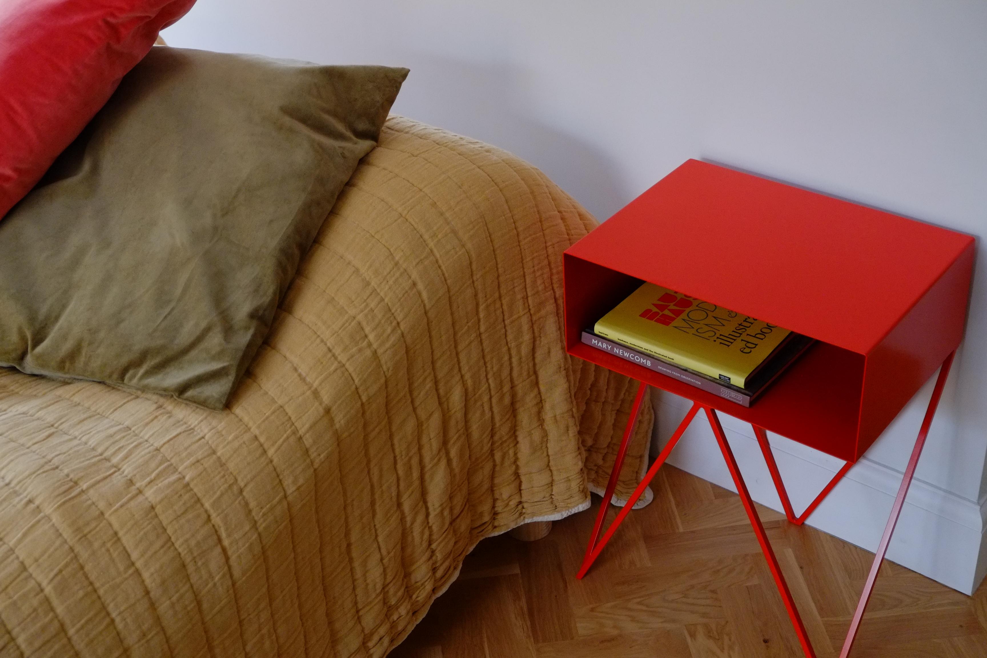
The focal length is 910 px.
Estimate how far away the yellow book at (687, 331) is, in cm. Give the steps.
Endpoints: (594, 325), (790, 332)
Real span ≈ 24.7 cm
Span in pixels = √((790 - 594)² + (332 - 325)²) = 196 px
Distance = focal length · real span / span in pixels = 910 · 24.7 / 196 = 114.7 cm
